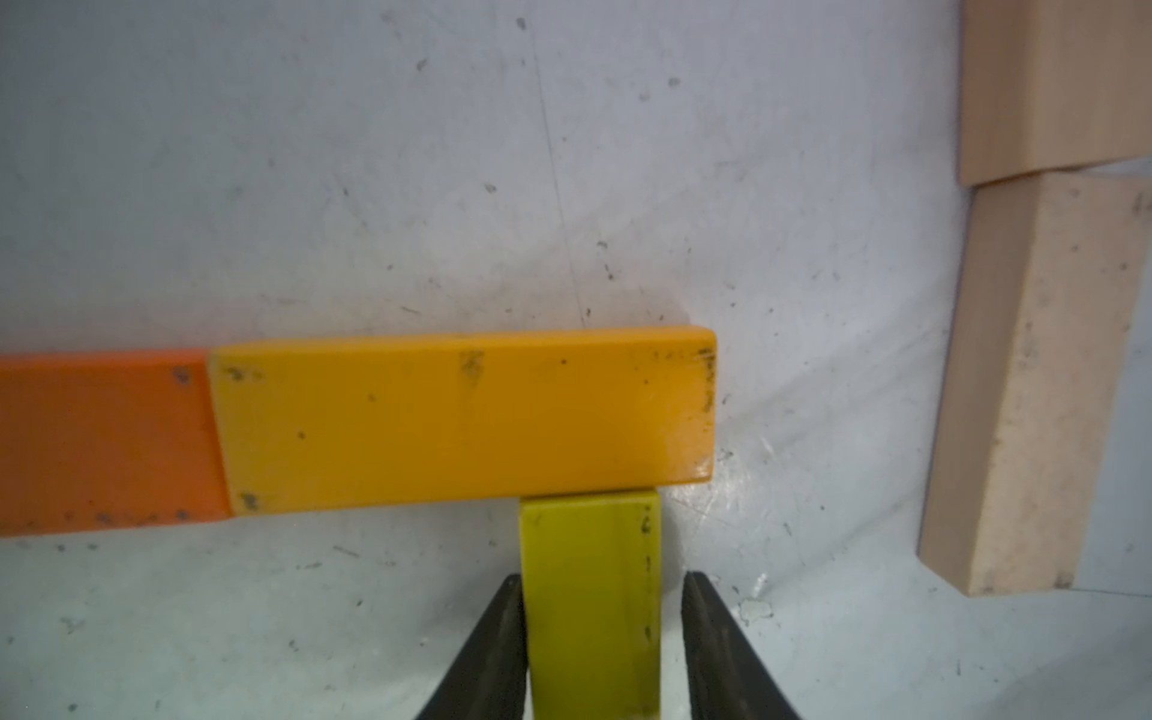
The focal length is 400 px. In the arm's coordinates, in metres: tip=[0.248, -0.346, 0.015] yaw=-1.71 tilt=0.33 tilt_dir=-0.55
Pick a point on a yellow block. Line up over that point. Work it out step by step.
Yellow block: pixel (462, 417)
Going straight down, the gripper lands at: (595, 590)
Error right in the picture: about -0.025 m
Error up in the picture: about 0.044 m
Picture right, in the arm's axes = (cos(yaw), sin(yaw)) = (cos(-1.71), sin(-1.71)) = (-0.139, -0.990)
Picture up, in the arm's axes = (-sin(yaw), cos(yaw)) = (0.990, -0.139)
Move = error right * picture right + error up * picture up = -0.025 * (-0.139, -0.990) + 0.044 * (0.990, -0.139) = (0.047, 0.019) m
Target = tip + move = (0.248, -0.346) + (0.047, 0.019) = (0.295, -0.327) m
Distance to move = sqrt(0.047^2 + 0.019^2) = 0.051 m
Lined up before moving (within 0.02 m)? 0.051 >= 0.02, so no
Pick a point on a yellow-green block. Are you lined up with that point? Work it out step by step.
Yellow-green block: pixel (590, 591)
Going straight down, the gripper lands at: (595, 590)
Error right in the picture: about -0.002 m
Error up in the picture: about 0.009 m
Picture right, in the arm's axes = (cos(yaw), sin(yaw)) = (cos(-1.71), sin(-1.71)) = (-0.139, -0.990)
Picture up, in the arm's axes = (-sin(yaw), cos(yaw)) = (0.990, -0.139)
Move = error right * picture right + error up * picture up = -0.002 * (-0.139, -0.990) + 0.009 * (0.990, -0.139) = (0.009, 0.001) m
Target = tip + move = (0.248, -0.346) + (0.009, 0.001) = (0.257, -0.345) m
Distance to move = sqrt(0.009^2 + 0.001^2) = 0.009 m
Lined up (within 0.02 m)? 0.009 < 0.02, so yes
